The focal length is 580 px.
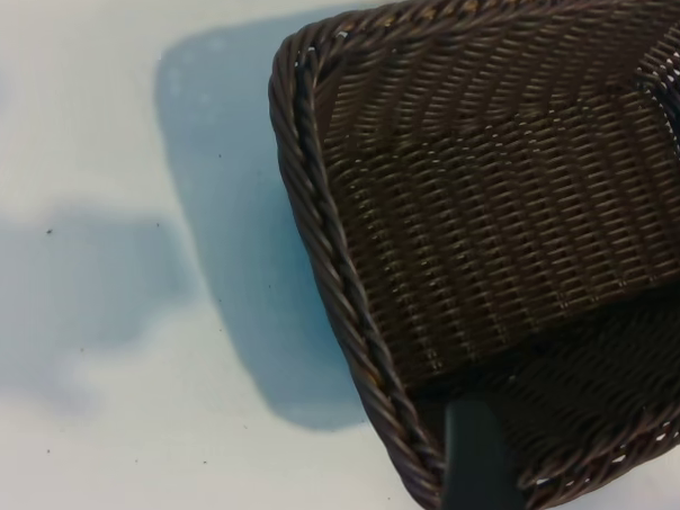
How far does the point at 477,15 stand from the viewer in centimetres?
25.8

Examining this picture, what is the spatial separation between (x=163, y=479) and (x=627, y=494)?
10.40 inches

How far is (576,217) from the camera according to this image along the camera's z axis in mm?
352

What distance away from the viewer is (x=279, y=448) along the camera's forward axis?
28.7cm

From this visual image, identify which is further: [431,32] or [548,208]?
[548,208]

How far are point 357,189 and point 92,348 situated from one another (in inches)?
5.90

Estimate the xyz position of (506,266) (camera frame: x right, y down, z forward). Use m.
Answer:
(0.095, 0.006, 0.331)

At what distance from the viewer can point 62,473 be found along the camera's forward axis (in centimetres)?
25.4

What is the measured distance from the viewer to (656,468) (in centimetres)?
35.5

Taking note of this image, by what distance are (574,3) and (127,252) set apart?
24.5 cm

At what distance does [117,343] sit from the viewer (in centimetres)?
27.2

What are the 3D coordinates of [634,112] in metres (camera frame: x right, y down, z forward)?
(0.193, -0.094, 0.380)

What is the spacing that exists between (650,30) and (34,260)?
349 mm

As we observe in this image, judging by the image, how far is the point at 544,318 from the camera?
0.330m

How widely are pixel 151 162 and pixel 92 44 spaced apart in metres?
0.065

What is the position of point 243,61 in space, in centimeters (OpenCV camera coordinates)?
(-5.2, -10.5, 31.6)

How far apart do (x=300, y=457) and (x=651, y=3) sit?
0.297 meters

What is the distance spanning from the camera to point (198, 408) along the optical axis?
0.906ft

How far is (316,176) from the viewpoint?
0.222 metres
